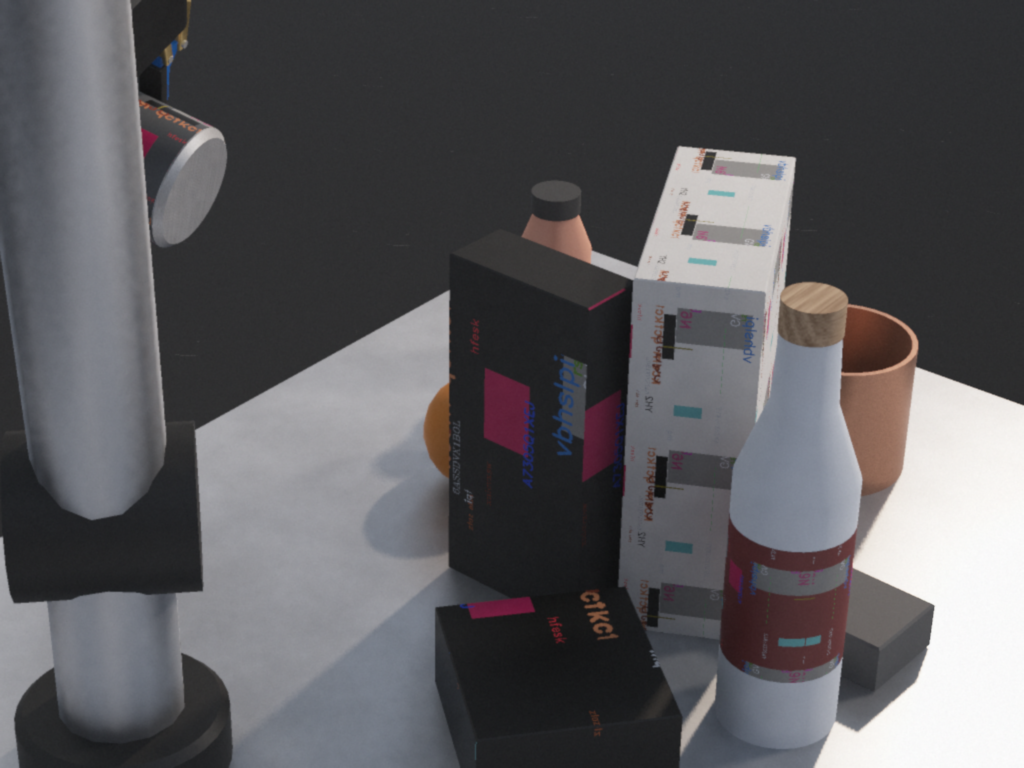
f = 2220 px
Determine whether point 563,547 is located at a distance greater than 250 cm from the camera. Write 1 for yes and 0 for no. 0
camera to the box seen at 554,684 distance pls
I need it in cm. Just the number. 104.2
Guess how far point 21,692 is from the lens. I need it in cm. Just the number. 110.7
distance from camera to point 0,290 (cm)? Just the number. 283.8
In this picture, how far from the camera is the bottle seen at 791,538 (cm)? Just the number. 101.7
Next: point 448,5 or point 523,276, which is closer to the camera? point 523,276
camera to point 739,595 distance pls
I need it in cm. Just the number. 104.8
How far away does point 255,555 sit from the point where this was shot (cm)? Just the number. 121.4
